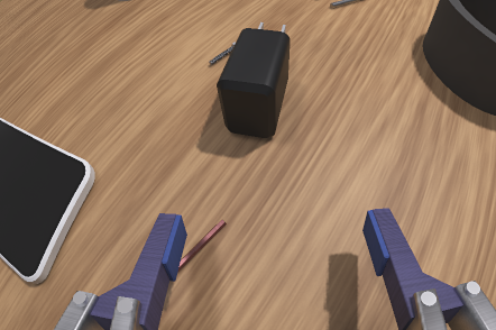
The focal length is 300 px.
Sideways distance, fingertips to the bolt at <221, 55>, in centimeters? Left by 3.1 centimeters.
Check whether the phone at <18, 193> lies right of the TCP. No.
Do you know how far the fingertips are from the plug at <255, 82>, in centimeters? 5.6 centimeters.
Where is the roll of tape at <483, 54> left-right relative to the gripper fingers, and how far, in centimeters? Right by 11.9 centimeters.
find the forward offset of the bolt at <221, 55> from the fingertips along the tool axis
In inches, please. 4.3 inches.
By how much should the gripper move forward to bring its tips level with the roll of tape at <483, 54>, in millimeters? 68 millimeters.
